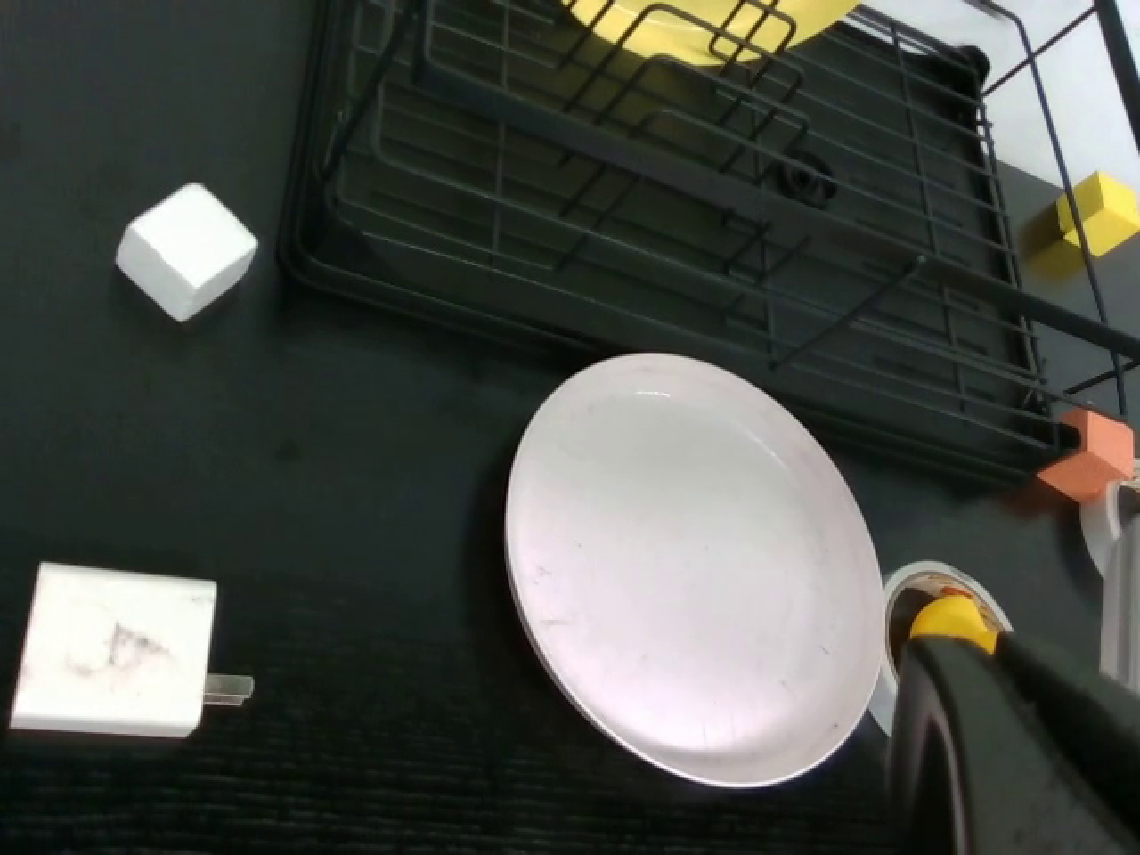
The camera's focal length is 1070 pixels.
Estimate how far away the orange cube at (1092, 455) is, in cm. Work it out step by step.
True span: about 5.0 cm
Edges: (1075, 499), (1108, 419)
Span in pixels = sqrt((1108 - 1075)^2 + (499 - 419)^2) = 87 px
Depth = focal length * true span / span in pixels = 1070 * 5.0 / 87 = 61.5 cm
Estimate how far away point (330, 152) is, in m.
0.454
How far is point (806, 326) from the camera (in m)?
0.586
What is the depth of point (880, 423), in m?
0.579
